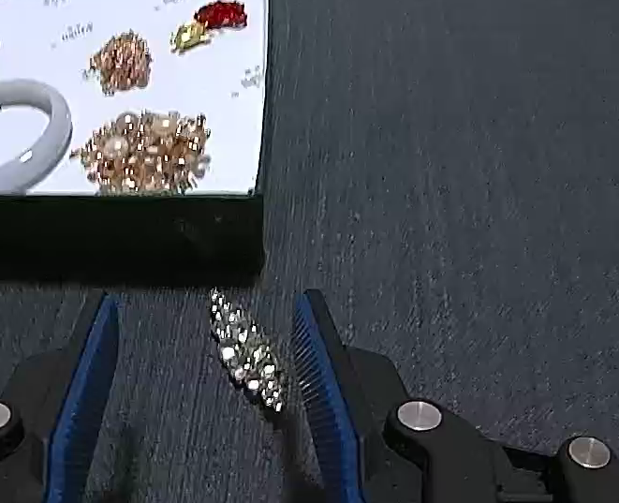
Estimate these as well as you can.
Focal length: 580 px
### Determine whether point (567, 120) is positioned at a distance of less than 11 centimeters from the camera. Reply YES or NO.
NO

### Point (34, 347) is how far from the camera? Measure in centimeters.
Approximately 16.7 centimeters

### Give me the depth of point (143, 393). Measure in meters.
Approximately 0.161 meters

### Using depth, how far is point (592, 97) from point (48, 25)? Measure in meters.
Approximately 0.289 meters

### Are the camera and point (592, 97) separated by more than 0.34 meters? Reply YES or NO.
NO

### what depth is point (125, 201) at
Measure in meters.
Approximately 0.158 meters

